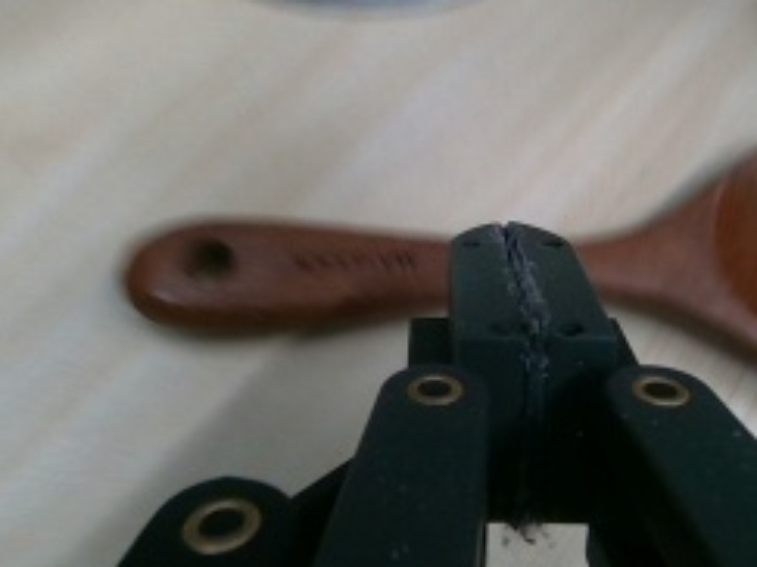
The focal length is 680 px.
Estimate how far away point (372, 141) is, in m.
0.168
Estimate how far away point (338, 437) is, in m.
0.136
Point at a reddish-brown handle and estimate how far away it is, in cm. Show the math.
Location: (222, 275)
Endpoints: (286, 225), (286, 325)
Size in pixels = 325 - 225 = 100 px
True size ≈ 2.0 cm
Distance = focal length * true size / size in pixels = 680 * 2.0 / 100 = 13.6 cm
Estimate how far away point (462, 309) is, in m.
0.086
